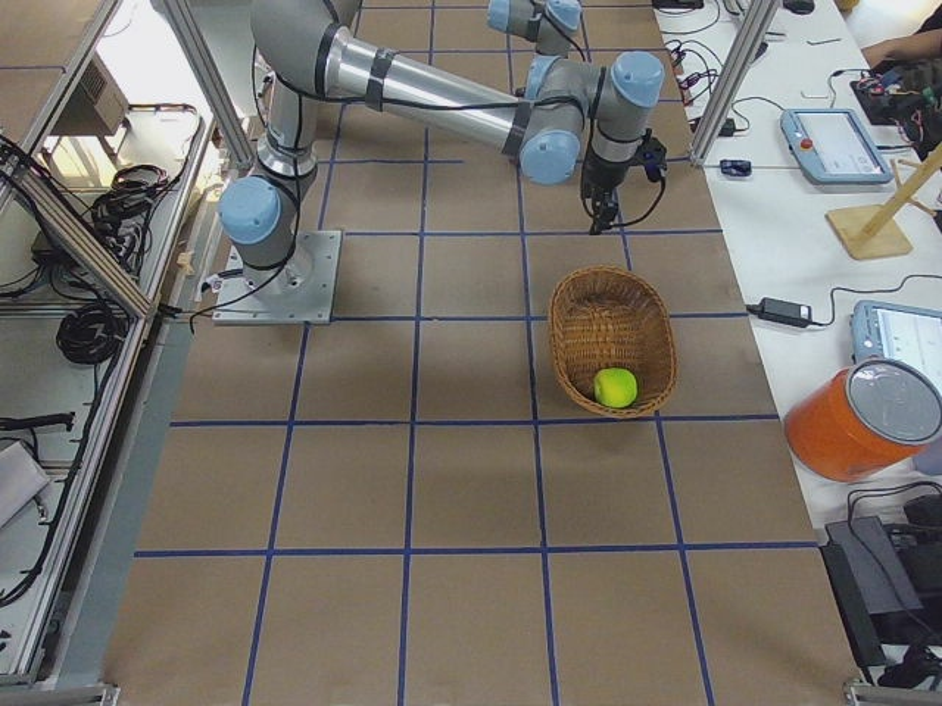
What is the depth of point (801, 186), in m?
1.471
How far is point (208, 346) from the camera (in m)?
1.150
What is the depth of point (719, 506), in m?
0.978
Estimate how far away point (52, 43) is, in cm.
164.3
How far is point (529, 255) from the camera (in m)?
1.267
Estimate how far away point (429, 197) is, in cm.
136.1
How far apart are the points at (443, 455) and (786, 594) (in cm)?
62.7
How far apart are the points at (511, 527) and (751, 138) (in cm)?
132.5
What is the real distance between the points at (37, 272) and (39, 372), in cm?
43.6
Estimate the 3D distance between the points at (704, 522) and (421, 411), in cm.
55.6
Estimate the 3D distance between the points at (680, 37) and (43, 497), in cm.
249.5
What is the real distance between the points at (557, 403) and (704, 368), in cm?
31.8
